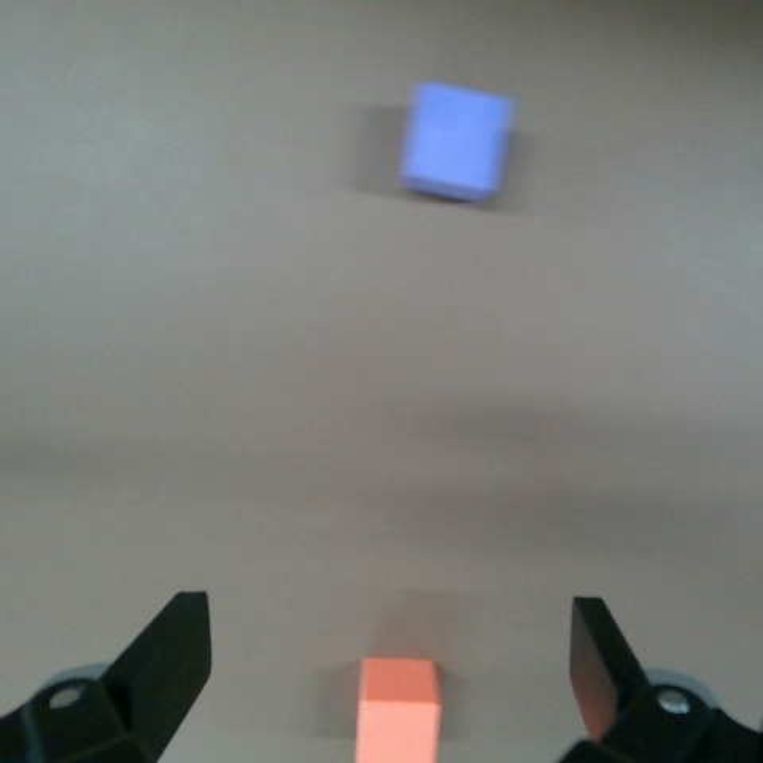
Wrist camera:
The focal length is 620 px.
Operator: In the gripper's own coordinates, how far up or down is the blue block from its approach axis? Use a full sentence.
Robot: According to the wrist camera, the blue block sits relative to the claw's center line at 20.1 cm up.
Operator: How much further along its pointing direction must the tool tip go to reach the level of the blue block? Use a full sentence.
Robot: To be level with the blue block, the gripper must still advance 26.6 cm.
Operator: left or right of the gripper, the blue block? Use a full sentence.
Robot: To line up with the blue block, the gripper must shift right.
